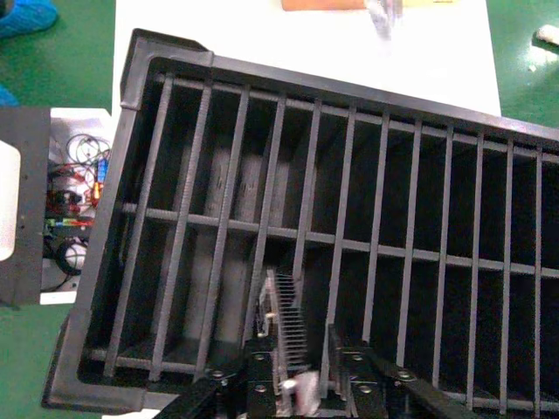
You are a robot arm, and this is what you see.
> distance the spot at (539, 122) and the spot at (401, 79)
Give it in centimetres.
123.9
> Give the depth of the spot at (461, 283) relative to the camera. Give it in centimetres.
38.7
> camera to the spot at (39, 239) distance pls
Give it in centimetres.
84.2
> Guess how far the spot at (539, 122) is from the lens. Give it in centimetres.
139.3
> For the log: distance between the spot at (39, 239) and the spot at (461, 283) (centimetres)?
92.6
